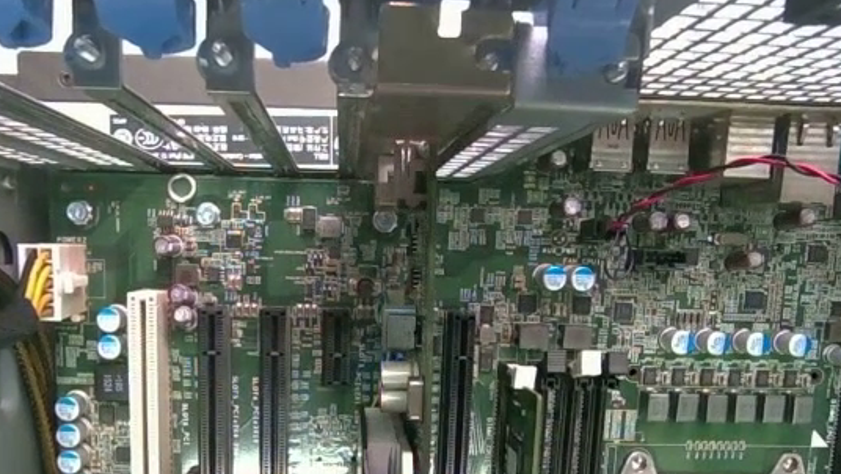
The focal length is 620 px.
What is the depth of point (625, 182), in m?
0.20
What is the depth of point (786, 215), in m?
0.20
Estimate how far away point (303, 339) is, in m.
0.21
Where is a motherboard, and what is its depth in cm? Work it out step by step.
Position in the image: (618, 412)
Opposite edges: (59, 372), (835, 422)
Size in pixels = √((835 - 59)² + (422 - 372)²) = 778 px
True size ≈ 27.3 cm
Distance from the camera = focal length × true size / size in pixels = 620 × 27.3 / 778 = 21.8 cm
